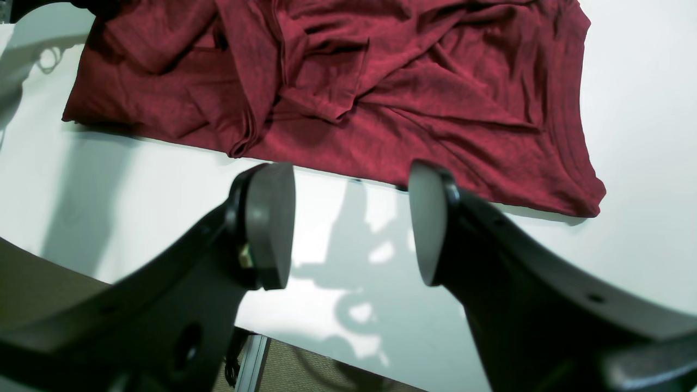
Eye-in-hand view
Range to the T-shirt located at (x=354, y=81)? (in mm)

It's about 286 mm away.

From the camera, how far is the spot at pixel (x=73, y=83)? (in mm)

Approximately 303 mm.

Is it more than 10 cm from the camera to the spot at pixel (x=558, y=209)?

yes

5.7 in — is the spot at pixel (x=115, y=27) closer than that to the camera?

no

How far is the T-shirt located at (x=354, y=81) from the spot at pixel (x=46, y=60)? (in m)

0.325 m or so.

